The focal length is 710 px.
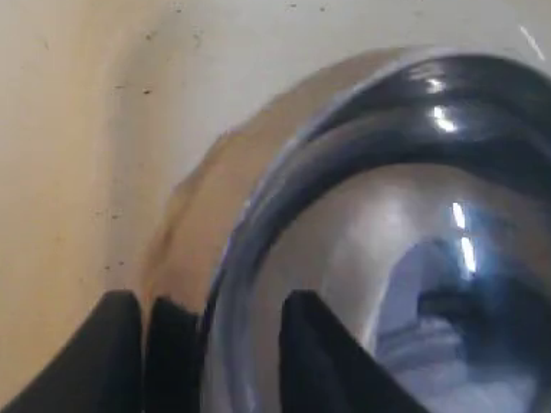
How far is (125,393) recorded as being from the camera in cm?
9.9

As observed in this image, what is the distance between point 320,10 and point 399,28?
0.081 feet

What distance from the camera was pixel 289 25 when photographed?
0.215 meters

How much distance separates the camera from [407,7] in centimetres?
22.0

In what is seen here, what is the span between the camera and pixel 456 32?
0.722ft

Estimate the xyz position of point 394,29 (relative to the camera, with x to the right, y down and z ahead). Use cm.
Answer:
(3.6, -5.4, 21.9)

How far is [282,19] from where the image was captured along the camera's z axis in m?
0.215

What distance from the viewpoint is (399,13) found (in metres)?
0.219

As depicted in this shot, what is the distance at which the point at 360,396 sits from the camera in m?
0.087

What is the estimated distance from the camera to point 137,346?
0.107 m

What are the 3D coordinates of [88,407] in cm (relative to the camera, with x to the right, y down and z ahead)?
(-2.1, 2.3, 8.1)

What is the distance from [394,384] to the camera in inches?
3.54

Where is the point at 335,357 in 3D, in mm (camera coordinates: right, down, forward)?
(8, 19, 95)
